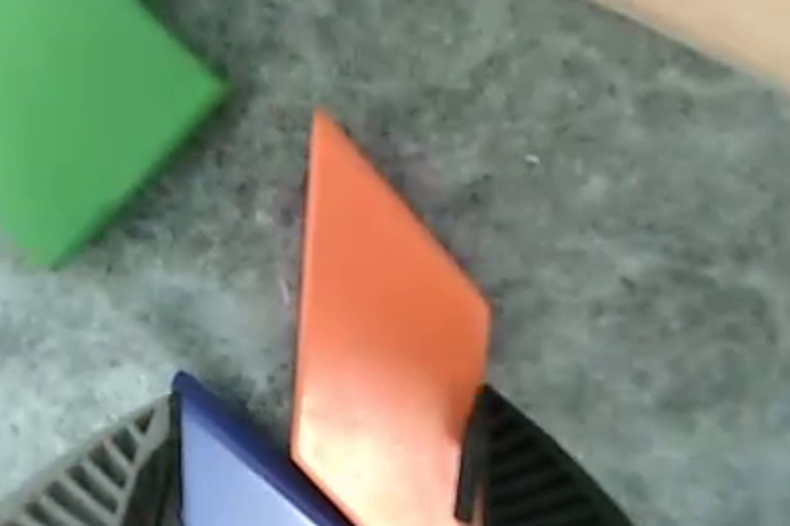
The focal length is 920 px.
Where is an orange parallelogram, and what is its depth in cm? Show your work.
Position in the image: (386, 366)
Opposite edges: (296, 358), (485, 370)
Apparent size = sqrt((485 - 296)^2 + (370 - 358)^2) = 189 px
Real size: about 2.5 cm
Depth = focal length * real size / apparent size = 920 * 2.5 / 189 = 12.2 cm
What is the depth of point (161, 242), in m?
0.132
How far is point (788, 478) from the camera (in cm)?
13.2
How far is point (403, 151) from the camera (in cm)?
12.4
